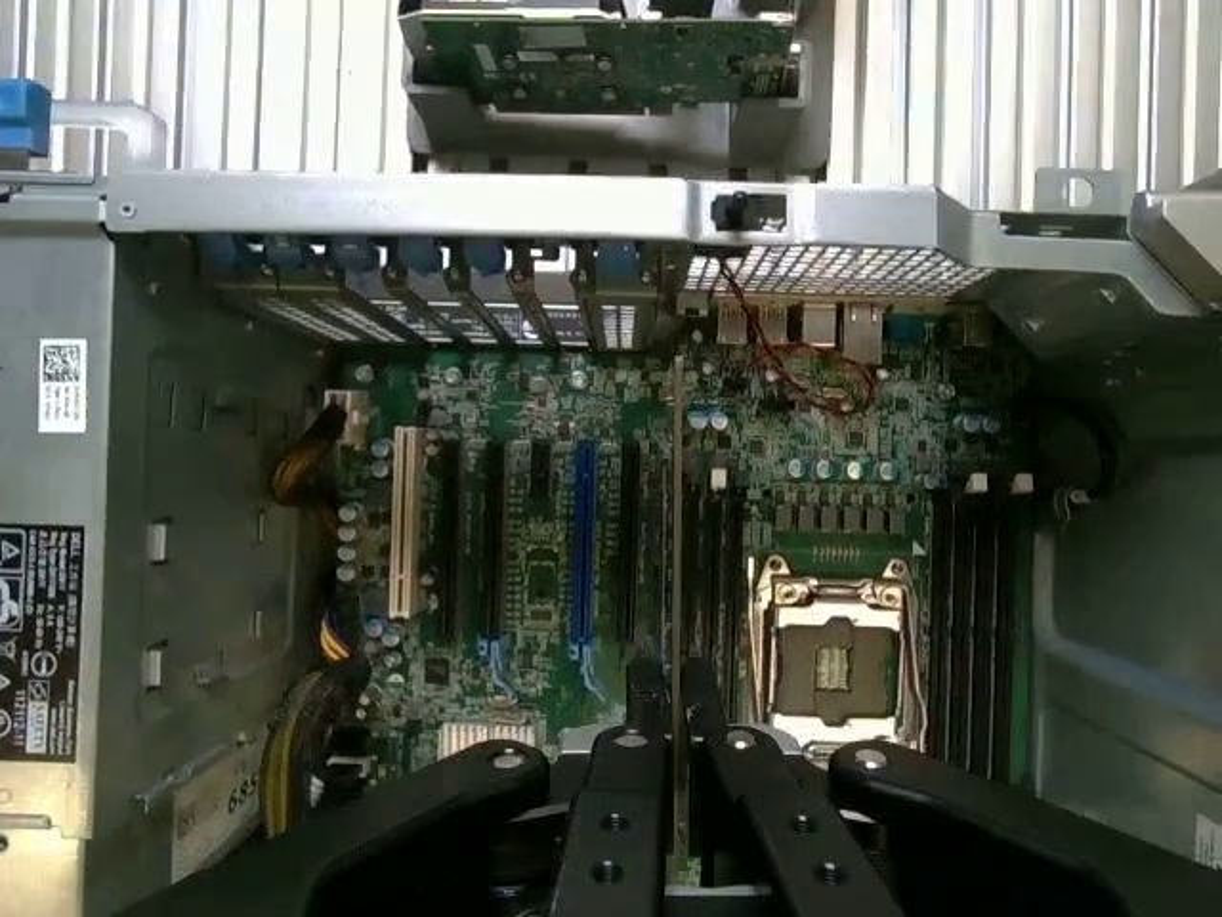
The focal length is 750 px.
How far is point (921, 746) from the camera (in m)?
0.34
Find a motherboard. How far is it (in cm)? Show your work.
Position in the image: (524, 553)
Edge pixels: (334, 559), (933, 530)
Apparent size = sqrt((933 - 334)**2 + (559 - 530)**2) = 600 px
Actual size ~ 27.5 cm
Distance = focal length * actual size / apparent size = 750 * 27.5 / 600 = 34.4 cm
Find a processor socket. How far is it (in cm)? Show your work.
Position in the image: (833, 631)
Edge pixels: (762, 656), (904, 656)
Apparent size = 904 - 762 = 142 px
Actual size ~ 6.5 cm
Distance = focal length * actual size / apparent size = 750 * 6.5 / 142 = 34.3 cm
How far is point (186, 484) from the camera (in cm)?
24.2
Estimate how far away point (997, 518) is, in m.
0.34
